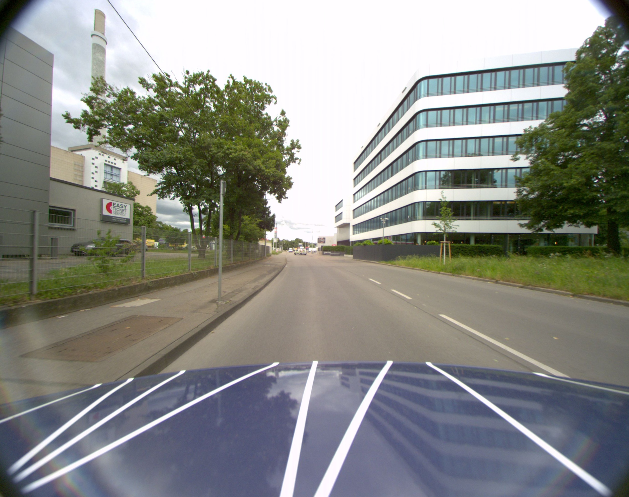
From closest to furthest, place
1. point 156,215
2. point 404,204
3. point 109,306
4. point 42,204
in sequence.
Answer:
1. point 109,306
2. point 42,204
3. point 404,204
4. point 156,215

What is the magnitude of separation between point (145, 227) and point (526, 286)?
58.5 metres

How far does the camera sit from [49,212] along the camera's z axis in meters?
13.7

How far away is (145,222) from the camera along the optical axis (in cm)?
4676

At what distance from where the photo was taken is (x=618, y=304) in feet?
18.8

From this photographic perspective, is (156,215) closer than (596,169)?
No

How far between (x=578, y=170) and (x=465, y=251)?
32.6 ft

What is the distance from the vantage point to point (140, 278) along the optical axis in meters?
6.27

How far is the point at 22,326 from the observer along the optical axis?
11.7 feet

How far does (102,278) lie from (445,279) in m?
13.5

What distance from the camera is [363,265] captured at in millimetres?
21884

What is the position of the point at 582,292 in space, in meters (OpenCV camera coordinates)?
(7.94, 1.22, 6.57)

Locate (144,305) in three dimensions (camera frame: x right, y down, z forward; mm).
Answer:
(-4398, 1409, 5672)

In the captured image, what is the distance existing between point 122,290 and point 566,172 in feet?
73.3

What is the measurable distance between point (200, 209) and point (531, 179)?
22.4 meters

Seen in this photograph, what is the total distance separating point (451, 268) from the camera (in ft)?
43.7

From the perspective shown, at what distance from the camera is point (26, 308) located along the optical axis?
12.5 ft

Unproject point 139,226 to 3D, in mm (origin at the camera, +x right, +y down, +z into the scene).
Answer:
(-37841, -5323, 47478)

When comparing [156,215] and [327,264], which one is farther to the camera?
[156,215]

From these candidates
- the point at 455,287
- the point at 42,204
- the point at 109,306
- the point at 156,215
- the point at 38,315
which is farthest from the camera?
the point at 156,215

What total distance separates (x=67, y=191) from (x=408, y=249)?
28899 millimetres

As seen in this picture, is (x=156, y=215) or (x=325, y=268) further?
(x=156, y=215)

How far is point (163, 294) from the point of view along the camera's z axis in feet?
22.9
